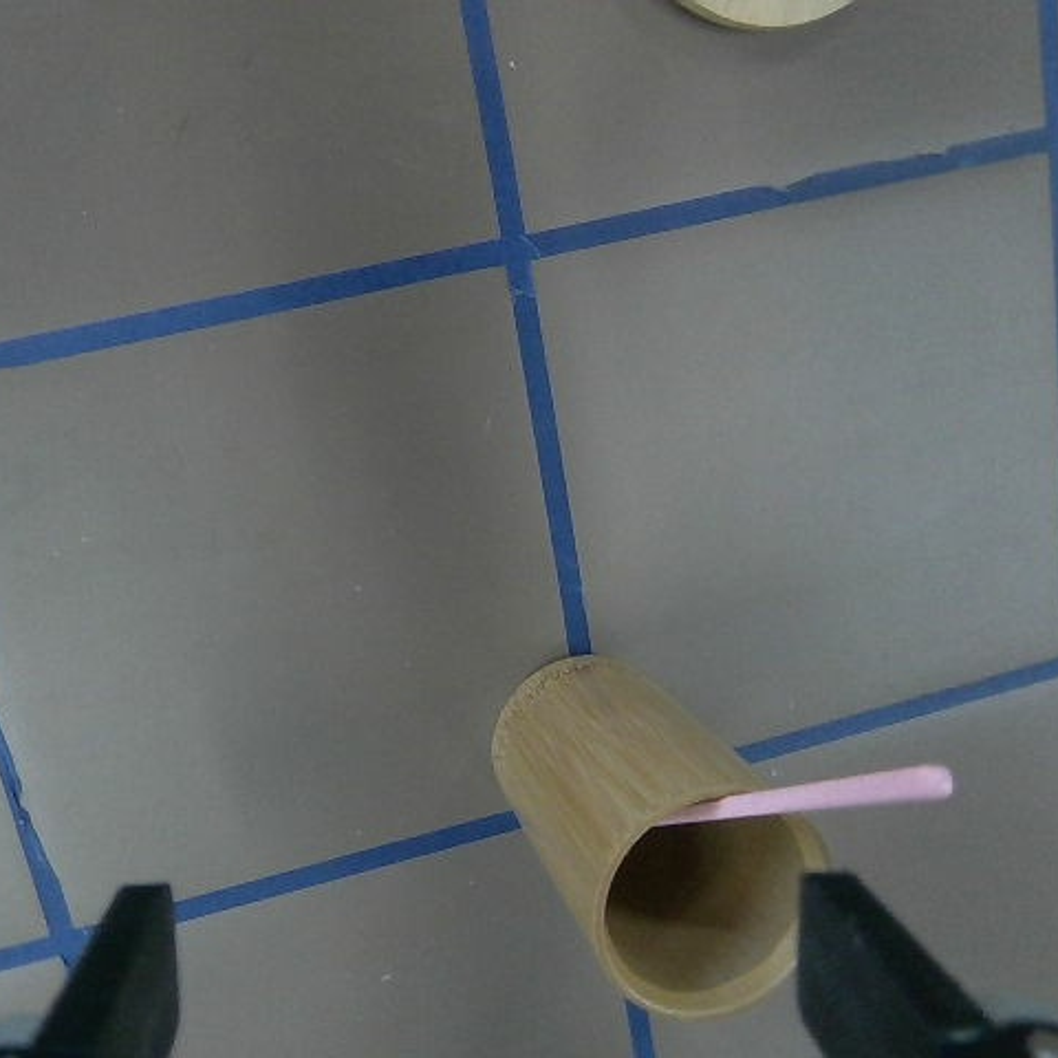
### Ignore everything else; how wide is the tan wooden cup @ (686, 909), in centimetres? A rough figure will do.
Roughly 8 centimetres

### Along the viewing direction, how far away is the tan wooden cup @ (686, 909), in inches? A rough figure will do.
Roughly 15 inches

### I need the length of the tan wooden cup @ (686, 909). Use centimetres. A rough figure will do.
Roughly 14 centimetres

